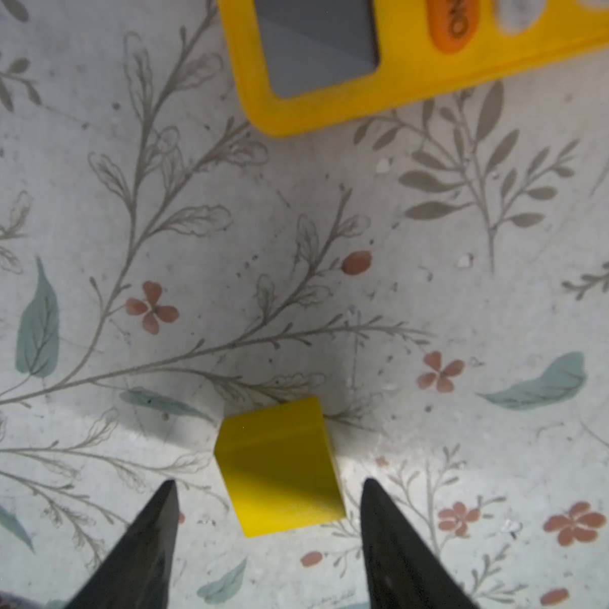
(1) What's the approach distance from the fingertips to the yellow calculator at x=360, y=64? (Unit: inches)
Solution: About 0.6 in.
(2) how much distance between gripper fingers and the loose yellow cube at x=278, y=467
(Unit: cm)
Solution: I'd put it at 1.1 cm.
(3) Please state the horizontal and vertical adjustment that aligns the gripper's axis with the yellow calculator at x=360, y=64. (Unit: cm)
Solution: Move the gripper 1.8 cm to the right and 9.7 cm up.
